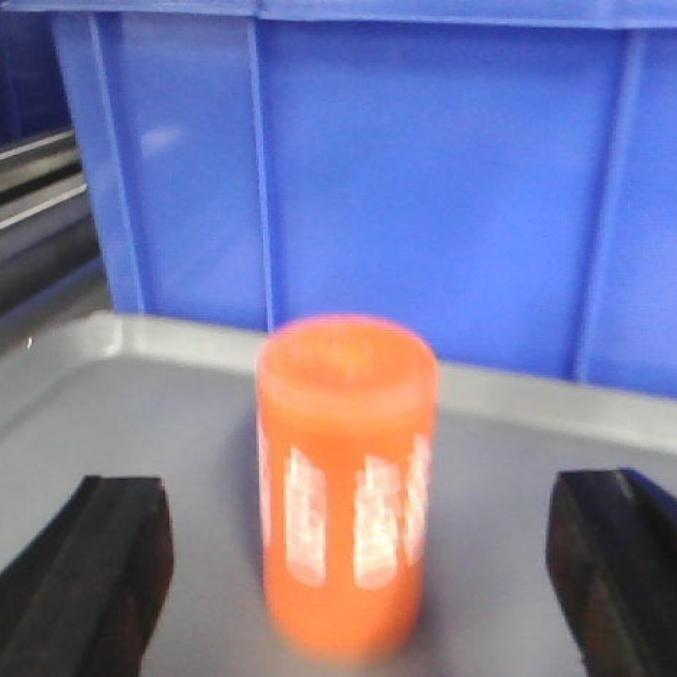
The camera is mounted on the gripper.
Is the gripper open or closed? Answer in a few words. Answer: It is open.
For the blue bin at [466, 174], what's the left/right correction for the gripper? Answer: Right by 48 millimetres
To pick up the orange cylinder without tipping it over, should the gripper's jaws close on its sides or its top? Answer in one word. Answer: Sides
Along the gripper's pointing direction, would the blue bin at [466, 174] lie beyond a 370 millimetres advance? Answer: No
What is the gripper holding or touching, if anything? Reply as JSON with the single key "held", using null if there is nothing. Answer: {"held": null}
